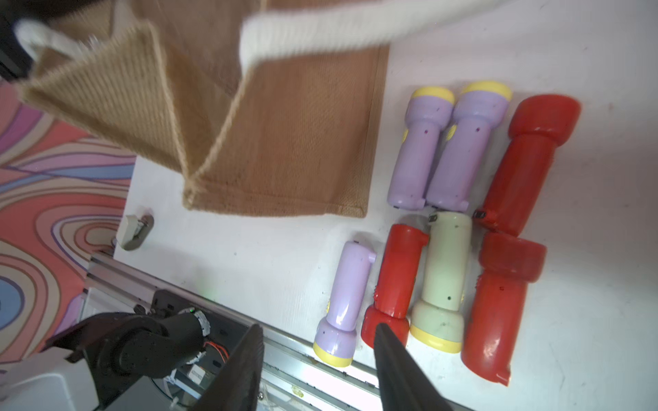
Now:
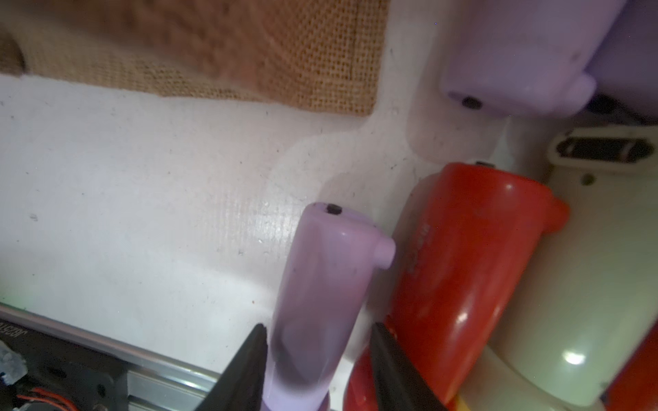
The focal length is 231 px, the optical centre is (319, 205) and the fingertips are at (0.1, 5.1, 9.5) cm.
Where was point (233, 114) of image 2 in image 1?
[314, 218]
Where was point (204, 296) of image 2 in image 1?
[301, 289]
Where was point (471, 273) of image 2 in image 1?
[396, 262]
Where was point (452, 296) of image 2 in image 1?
[391, 272]
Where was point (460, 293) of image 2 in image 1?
[394, 270]
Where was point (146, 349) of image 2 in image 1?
[266, 323]
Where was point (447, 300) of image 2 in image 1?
[389, 274]
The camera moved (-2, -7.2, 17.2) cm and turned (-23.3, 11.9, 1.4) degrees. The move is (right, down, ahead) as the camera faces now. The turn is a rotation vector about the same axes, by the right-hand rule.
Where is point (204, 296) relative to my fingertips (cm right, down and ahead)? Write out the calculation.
In image 1: (301, 289)
Lens distortion: small
Corrected for the turn = (301, 289) rotated by (23.3, -11.9, -1.4) degrees = (254, 193)
Disparity in y = 193 - 296 = -103 px
Pixels from centre = 193 - 205 = -12 px
Depth = (focal length · move down - pixels from centre · move ahead) / disparity = (231 · (-7.2) - (-12) · 17.2) / (-103) = (-1663.2 - (-206.4)) / (-103) = -1456.8 / (-103) = 14.1 cm
Right of the camera ≈ -7.0 cm
Down from the camera ≈ 5.2 cm
From the fingertips = (right, down, depth) - fingertips = (-7.0, 5.2, 14.1) - (0.1, 5.1, 9.5) = (-7.1, 0.1, 4.6) cm
Would the fingertips close on that exact spot? no
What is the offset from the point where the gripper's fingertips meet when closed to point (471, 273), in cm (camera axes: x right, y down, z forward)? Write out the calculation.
In image 1: (396, 262)
Lens distortion: small
Corrected for the turn = (396, 262) rotated by (23.3, -11.9, -1.4) degrees = (344, 165)
Disparity in x = 344 - 471 = -127 px
Pixels from centre = 344 - 319 = 25 px
Depth = (focal length · move right - pixels from centre · move ahead) / disparity = (231 · (-2) - 25 · 17.2) / (-127) = (-462 - 430) / (-127) = -892 / (-127) = 7.0 cm
Right of the camera ≈ 4.6 cm
Down from the camera ≈ 1.9 cm
From the fingertips = (right, down, depth) - fingertips = (4.6, 1.9, 7.0) - (0.1, 5.1, 9.5) = (4.5, -3.2, -2.5) cm
Would the fingertips close on that exact spot? no
